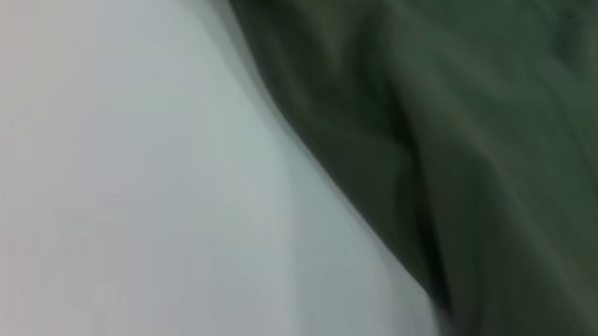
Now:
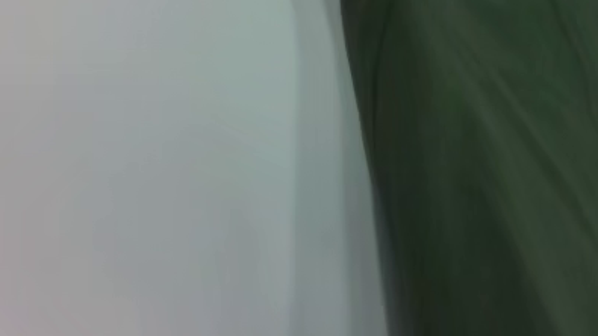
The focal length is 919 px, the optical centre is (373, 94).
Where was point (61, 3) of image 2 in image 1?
out of view
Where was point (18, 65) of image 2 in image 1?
out of view
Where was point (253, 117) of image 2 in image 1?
out of view
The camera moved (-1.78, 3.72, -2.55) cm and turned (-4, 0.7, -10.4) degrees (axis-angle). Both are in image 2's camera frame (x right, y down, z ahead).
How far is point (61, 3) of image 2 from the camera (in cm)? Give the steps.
In image 1: out of view, so can't triangulate
Depth by eye ≈ 21.6 cm
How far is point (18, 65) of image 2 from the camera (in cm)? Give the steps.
In image 1: out of view, so can't triangulate
Depth by eye ≈ 20.2 cm
